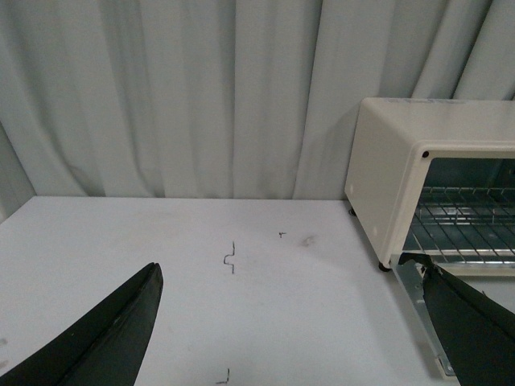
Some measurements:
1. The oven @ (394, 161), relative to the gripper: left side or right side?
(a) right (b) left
a
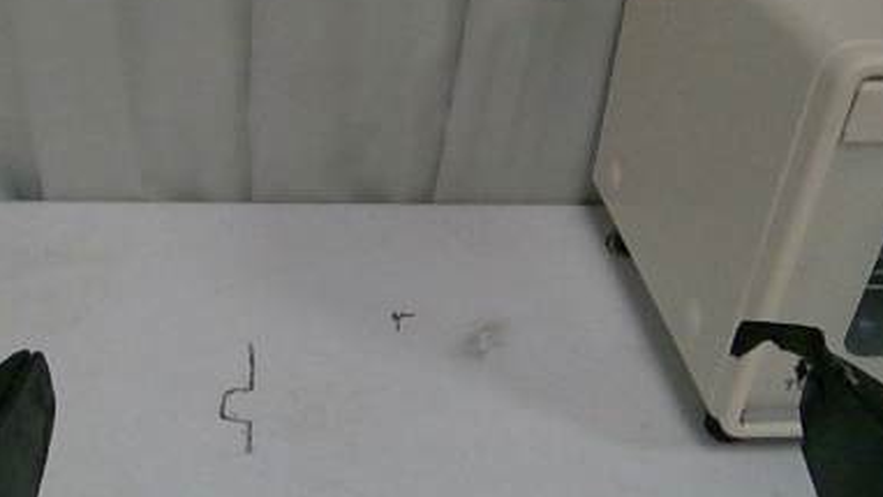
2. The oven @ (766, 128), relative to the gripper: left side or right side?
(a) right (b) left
a
